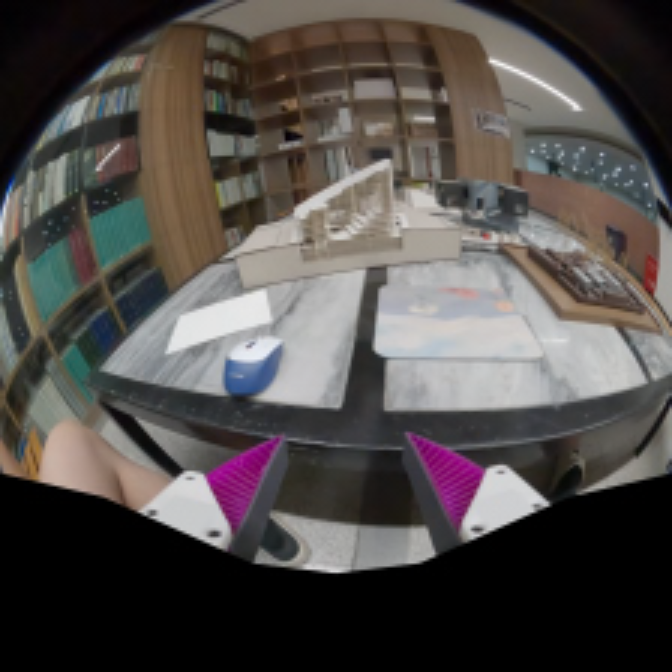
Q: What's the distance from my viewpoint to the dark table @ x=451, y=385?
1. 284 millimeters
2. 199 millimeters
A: 1
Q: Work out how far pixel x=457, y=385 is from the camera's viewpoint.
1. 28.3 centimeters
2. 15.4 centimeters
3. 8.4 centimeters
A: 1
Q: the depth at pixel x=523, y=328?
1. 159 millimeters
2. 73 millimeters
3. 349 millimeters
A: 3
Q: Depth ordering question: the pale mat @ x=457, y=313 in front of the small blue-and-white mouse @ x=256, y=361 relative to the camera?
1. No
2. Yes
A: 1
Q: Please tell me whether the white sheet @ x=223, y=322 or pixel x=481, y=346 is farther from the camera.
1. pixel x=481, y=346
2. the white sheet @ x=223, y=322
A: 2
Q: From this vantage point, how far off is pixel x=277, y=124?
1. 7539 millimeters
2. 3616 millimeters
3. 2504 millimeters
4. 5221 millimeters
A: 3
